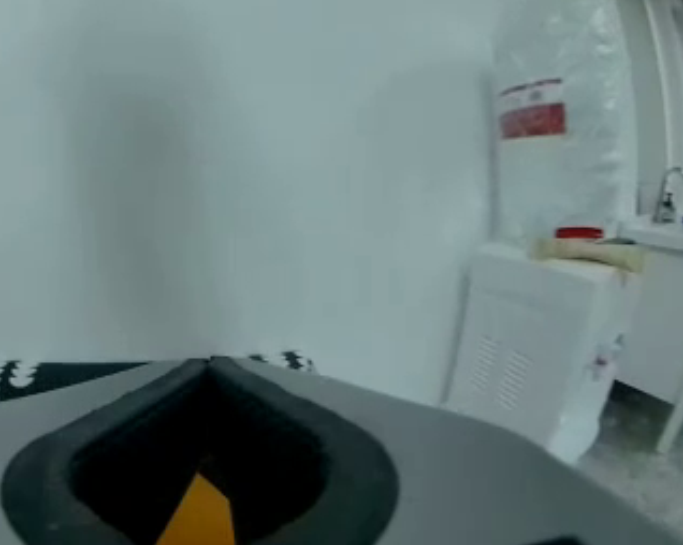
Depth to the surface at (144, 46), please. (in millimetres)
It's roughly 370 millimetres from the lens.
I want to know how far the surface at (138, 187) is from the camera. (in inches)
I'd estimate 17.0 inches.
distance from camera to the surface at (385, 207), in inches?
Approximately 26.5 inches.
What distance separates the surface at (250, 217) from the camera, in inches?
I'd estimate 21.3 inches.
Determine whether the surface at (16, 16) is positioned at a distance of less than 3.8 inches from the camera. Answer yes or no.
no
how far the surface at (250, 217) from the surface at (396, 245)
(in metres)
Straight line: 0.318 metres.
